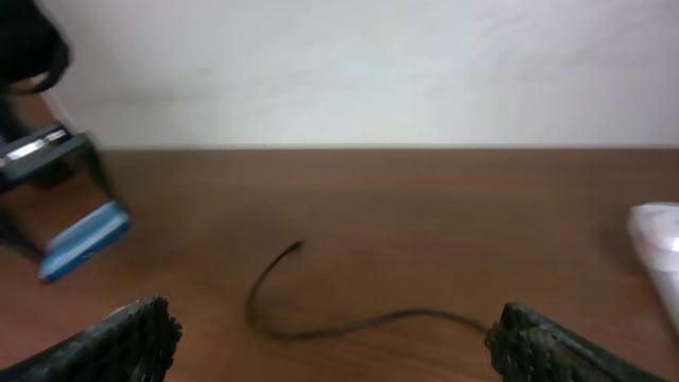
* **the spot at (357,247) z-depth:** 42.1 cm
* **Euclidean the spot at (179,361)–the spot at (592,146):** 61.9 cm
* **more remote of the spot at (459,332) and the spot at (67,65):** the spot at (67,65)
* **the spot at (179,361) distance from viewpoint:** 32.5 cm
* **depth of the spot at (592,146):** 52.2 cm
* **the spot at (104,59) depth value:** 74.7 cm
